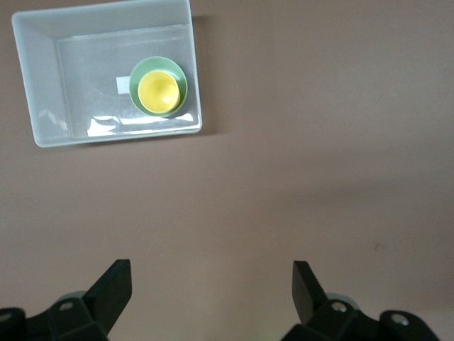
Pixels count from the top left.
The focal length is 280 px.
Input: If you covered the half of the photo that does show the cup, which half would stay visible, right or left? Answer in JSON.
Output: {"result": "right"}
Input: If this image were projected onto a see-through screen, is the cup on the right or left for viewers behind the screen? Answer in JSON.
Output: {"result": "right"}
